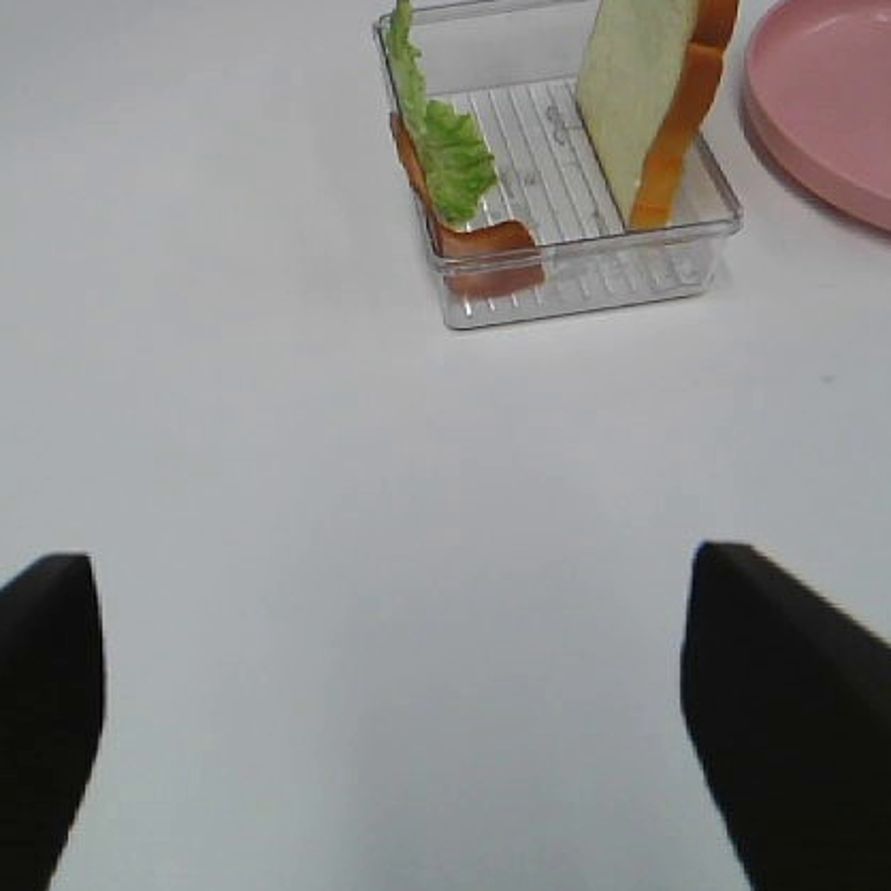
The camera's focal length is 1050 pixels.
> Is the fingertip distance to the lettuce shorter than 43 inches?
yes
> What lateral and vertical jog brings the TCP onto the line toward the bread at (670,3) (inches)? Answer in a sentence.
Move 4.9 inches right and 1.9 inches up.
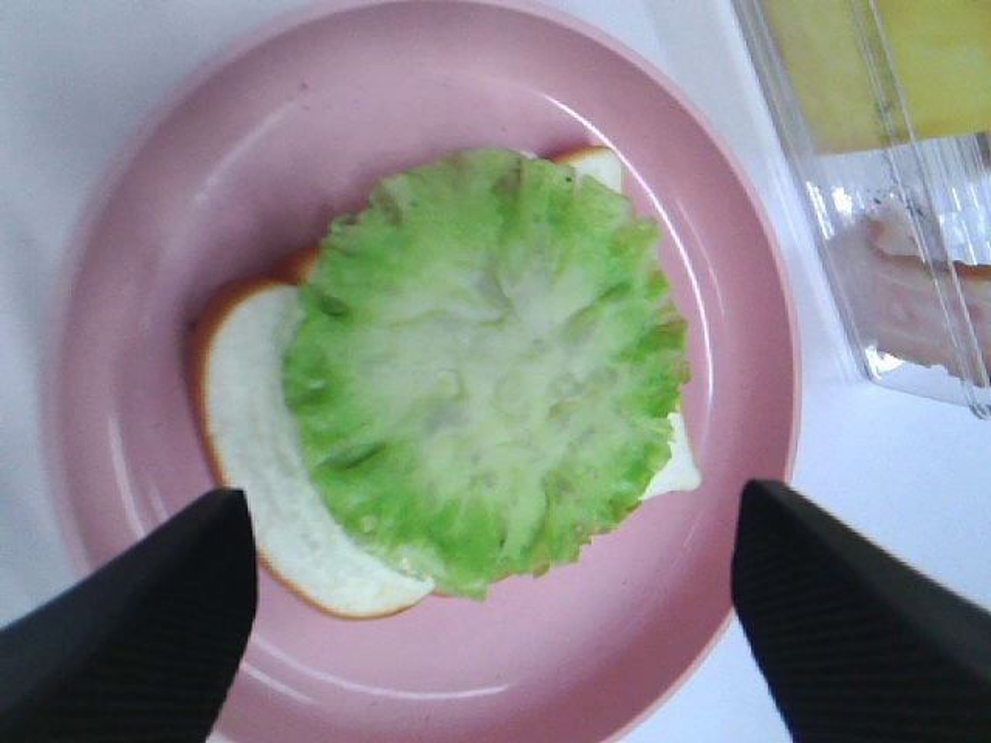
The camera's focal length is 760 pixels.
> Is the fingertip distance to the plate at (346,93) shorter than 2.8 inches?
no
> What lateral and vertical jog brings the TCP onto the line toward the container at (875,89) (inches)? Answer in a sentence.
Move 4.6 inches right and 2.4 inches up.
